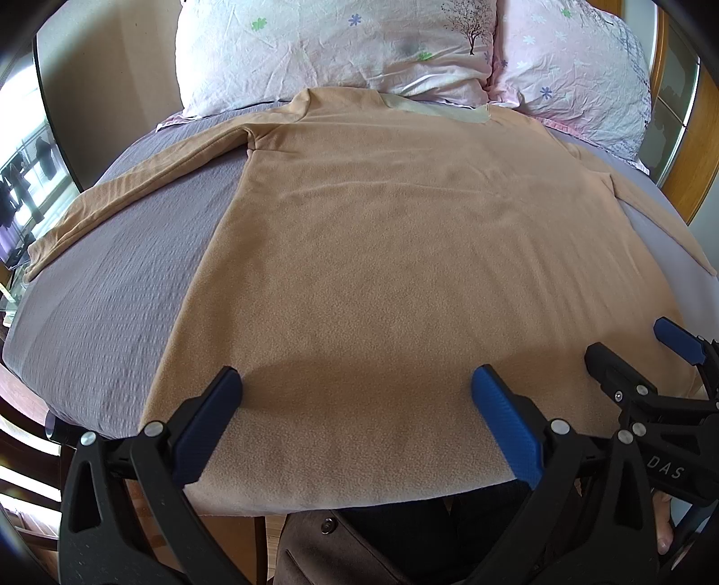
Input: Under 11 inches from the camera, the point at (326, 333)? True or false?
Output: True
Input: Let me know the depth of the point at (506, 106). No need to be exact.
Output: Somewhere near 32 centimetres.
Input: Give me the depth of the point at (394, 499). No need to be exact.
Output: Somewhere near 9 centimetres.
